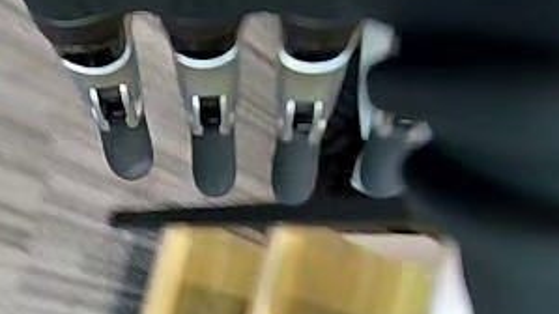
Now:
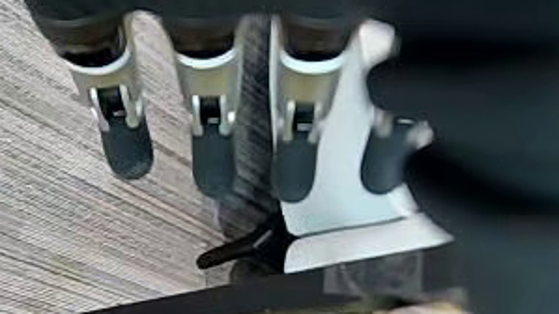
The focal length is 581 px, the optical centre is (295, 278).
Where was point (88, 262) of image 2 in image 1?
[180, 160]
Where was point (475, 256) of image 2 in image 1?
on the gripper
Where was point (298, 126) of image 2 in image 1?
on the gripper
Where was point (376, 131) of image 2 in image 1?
on the gripper
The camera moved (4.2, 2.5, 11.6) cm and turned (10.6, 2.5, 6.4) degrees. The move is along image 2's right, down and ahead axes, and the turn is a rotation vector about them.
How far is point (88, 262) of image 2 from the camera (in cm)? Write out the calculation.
In image 1: (180, 160)
Lens distortion: small
Without the rotation = (180, 160) rotated by (-10.6, -2.5, -6.4) degrees = (149, 283)
Shift in x = 149 - 88 = 61 px
Pixels from centre = 149 - 295 = -146 px
Depth = (focal length × move right - pixels from centre × move ahead) / shift = (581 × 4.2 - (-146) × 11.6) / 61 = (2440.2 - (-1693.6)) / 61 = 4133.8 / 61 = 67.8 cm
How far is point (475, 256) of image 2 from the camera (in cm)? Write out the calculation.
In image 1: it moves with the camera, so can't triangulate
Depth by eye ≈ 6.5 cm
